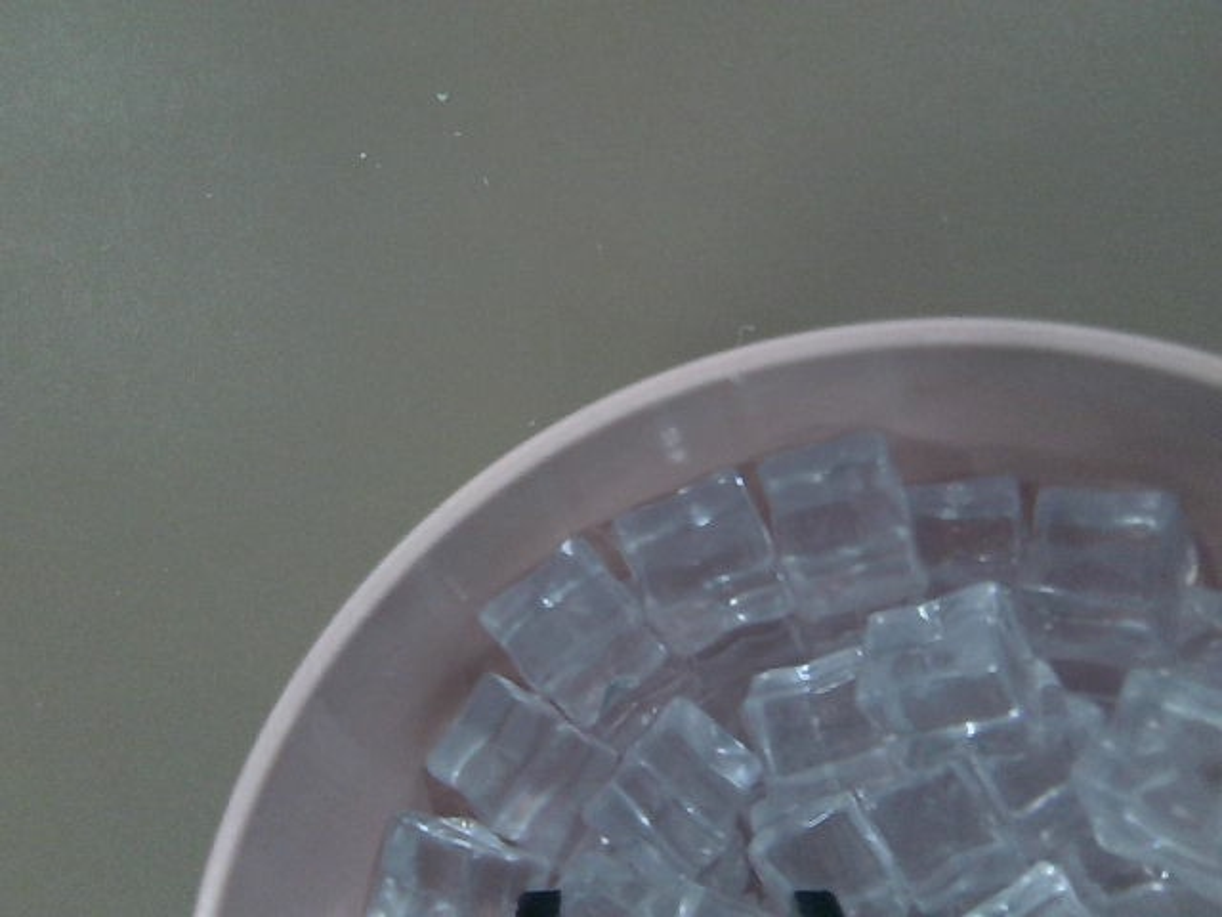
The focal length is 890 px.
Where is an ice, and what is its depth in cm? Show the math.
Location: (524, 765)
Endpoints: (455, 723), (579, 806)
Size in pixels = √((579 - 455)² + (806 - 723)²) = 149 px
True size ≈ 2.7 cm
Depth = focal length × true size / size in pixels = 890 × 2.7 / 149 = 16.1 cm
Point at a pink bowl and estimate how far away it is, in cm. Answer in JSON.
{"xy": [1033, 400], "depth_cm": 12.5}
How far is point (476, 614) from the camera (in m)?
0.152
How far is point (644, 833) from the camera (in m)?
0.160
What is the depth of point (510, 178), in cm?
22.1
